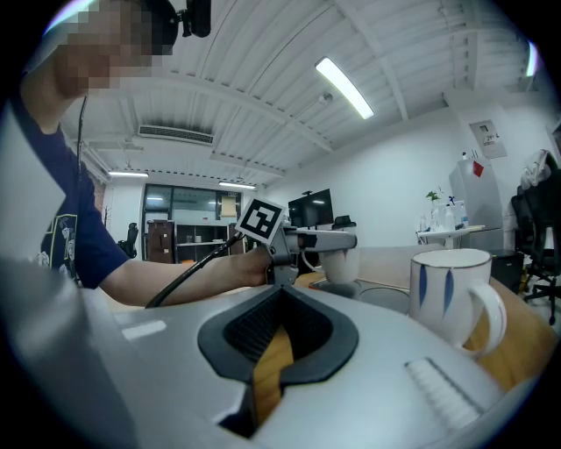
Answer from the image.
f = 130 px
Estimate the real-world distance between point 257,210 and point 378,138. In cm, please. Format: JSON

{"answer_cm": 318.9}

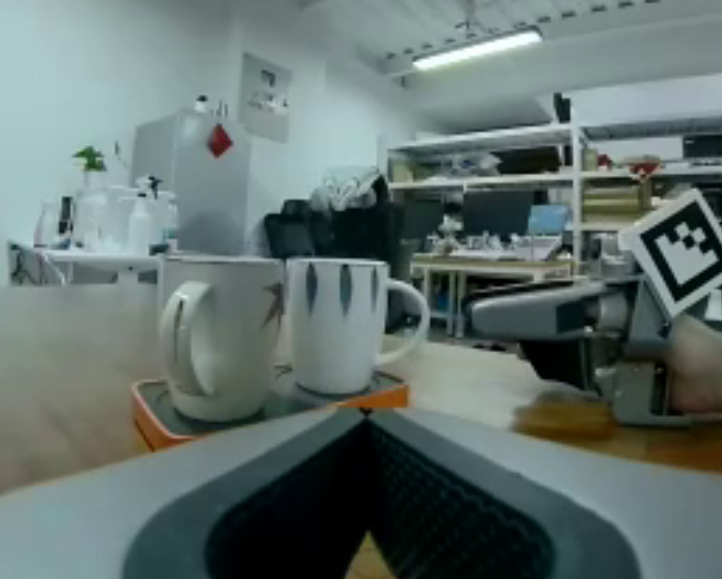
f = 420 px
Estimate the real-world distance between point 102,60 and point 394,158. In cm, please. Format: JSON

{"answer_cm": 282.2}

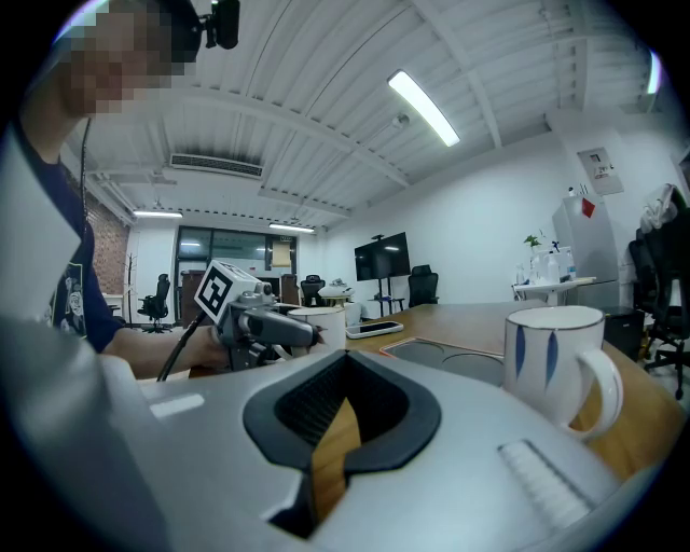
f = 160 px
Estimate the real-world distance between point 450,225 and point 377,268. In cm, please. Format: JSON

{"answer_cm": 148.9}

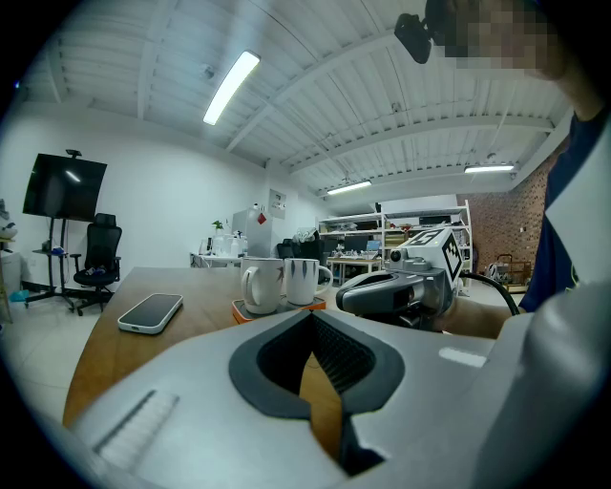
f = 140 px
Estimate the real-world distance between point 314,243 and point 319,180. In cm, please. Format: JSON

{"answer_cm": 265.3}

